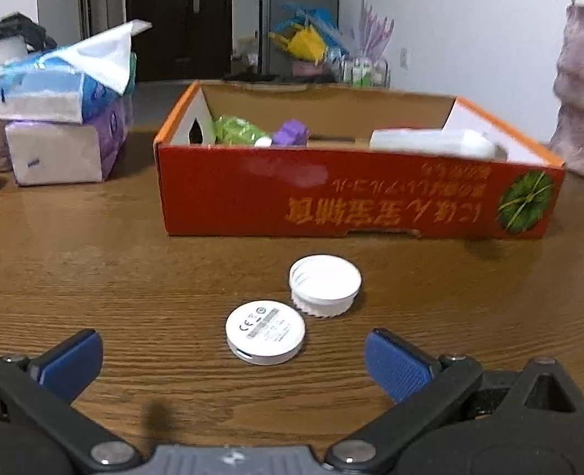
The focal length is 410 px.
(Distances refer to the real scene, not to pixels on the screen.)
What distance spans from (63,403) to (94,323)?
0.510 ft

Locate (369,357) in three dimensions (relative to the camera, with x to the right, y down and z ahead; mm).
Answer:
(28, 41, 138)

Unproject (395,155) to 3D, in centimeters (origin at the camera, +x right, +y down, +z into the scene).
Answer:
(6.9, -5.4, 26.6)

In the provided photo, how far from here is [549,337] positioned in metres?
0.221

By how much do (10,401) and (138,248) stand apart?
0.215 meters

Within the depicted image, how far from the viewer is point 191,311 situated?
226mm

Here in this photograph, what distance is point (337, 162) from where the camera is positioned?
0.266m

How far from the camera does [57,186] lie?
35.2 cm

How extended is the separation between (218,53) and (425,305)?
4565 millimetres

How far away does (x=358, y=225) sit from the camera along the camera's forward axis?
0.296m

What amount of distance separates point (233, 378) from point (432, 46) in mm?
1603

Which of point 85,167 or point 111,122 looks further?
point 111,122

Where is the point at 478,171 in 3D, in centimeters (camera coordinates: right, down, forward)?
(13.7, -4.7, 27.9)

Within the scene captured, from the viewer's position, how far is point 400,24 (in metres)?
1.699

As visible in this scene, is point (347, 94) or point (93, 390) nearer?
point (93, 390)

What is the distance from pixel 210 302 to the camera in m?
0.233

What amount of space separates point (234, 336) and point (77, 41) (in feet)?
10.982

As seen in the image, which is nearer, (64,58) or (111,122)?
(64,58)

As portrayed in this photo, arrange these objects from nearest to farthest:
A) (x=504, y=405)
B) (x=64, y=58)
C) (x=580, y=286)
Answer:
(x=504, y=405)
(x=580, y=286)
(x=64, y=58)

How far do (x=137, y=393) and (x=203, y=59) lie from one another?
181.92 inches

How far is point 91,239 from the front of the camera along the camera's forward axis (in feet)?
0.920

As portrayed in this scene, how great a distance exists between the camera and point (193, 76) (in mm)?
4304

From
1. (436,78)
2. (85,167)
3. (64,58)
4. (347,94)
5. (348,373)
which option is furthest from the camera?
(436,78)
